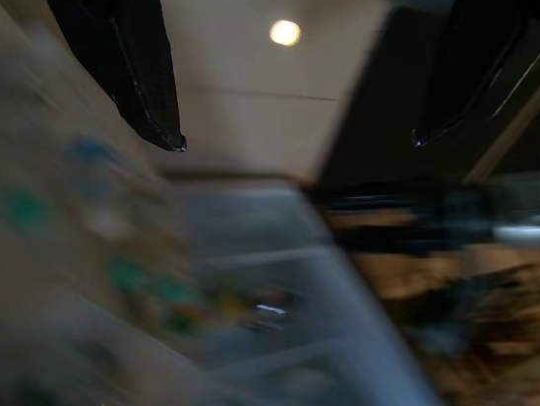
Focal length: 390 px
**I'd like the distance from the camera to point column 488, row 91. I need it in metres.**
about 0.077 metres

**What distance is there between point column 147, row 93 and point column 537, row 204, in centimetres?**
about 31.6 centimetres

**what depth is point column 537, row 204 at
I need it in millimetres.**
about 295 millimetres

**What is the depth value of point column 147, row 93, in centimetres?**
about 8.0 centimetres

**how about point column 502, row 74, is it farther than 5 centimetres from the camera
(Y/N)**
Y

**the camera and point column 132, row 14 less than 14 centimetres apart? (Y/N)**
Y

